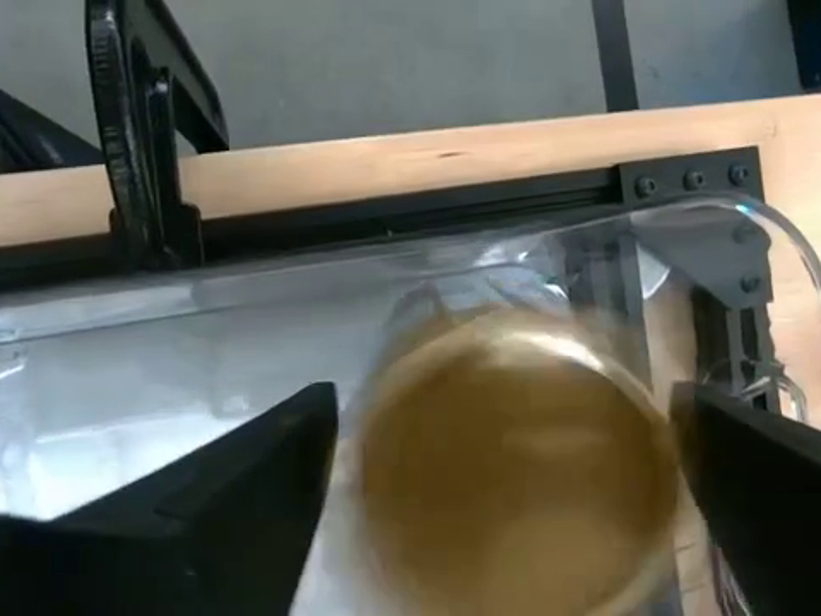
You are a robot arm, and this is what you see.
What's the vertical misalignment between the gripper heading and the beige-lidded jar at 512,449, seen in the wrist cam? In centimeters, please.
down: 0.8

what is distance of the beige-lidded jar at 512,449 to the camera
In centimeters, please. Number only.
10.9

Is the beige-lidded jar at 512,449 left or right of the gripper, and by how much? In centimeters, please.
right: 0.1

